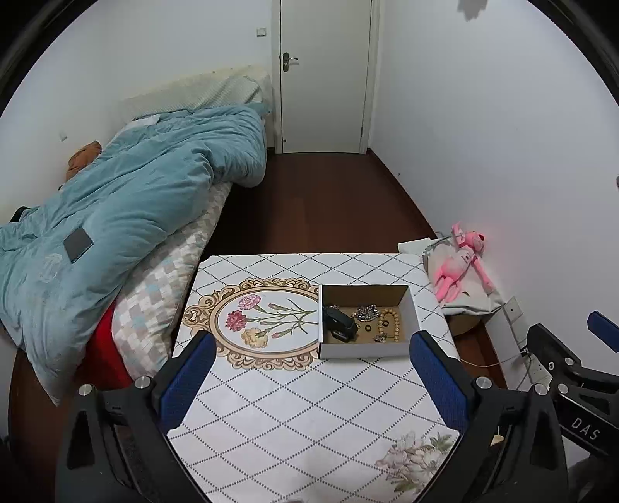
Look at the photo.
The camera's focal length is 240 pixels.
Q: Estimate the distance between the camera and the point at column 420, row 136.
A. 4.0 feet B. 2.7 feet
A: A
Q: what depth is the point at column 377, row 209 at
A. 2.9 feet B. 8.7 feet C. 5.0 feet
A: C
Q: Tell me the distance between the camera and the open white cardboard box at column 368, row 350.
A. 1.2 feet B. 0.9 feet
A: A
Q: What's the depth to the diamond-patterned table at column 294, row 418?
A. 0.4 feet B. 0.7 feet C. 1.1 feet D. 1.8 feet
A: C
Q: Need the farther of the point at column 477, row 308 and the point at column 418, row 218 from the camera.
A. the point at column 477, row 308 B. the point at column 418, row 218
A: B
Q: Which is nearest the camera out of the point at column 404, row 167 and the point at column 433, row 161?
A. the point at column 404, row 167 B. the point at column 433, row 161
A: B
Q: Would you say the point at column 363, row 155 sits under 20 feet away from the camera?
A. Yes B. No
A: A
